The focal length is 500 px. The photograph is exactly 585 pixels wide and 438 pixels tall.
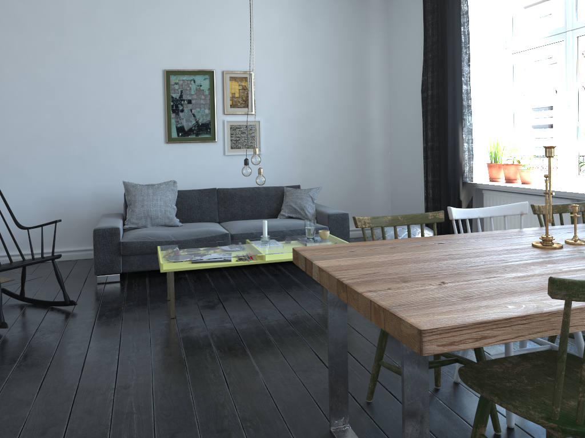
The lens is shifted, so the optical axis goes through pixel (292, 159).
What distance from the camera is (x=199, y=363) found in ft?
8.72

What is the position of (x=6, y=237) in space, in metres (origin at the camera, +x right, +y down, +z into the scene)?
(-2.92, 0.80, 5.13)

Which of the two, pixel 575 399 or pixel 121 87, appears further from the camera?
pixel 121 87

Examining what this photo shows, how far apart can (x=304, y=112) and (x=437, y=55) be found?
5.59 ft

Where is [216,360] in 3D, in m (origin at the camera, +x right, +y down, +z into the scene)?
(-0.41, 1.08, 2.70)

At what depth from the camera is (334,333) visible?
1995 millimetres

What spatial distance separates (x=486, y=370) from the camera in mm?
1532

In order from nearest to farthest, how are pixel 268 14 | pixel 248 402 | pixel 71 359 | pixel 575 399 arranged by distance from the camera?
pixel 575 399 → pixel 248 402 → pixel 71 359 → pixel 268 14

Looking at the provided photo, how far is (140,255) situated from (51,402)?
2.15 meters

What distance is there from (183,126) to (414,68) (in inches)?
106

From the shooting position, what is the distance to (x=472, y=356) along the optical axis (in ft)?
8.79

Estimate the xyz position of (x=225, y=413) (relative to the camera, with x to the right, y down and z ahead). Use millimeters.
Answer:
(-288, 1093, 2160)

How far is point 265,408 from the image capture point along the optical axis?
2.19m

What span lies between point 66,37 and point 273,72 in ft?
7.40

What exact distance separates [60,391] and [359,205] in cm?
436

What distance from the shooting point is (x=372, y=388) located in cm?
221

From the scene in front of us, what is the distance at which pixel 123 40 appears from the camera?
542cm

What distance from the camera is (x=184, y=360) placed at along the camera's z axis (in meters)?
2.71

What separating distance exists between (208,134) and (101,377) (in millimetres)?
3466

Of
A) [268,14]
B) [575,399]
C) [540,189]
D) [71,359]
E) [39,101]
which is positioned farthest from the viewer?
[268,14]

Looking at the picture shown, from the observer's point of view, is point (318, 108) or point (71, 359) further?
point (318, 108)

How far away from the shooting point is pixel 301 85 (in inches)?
237

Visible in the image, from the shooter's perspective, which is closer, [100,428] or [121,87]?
[100,428]
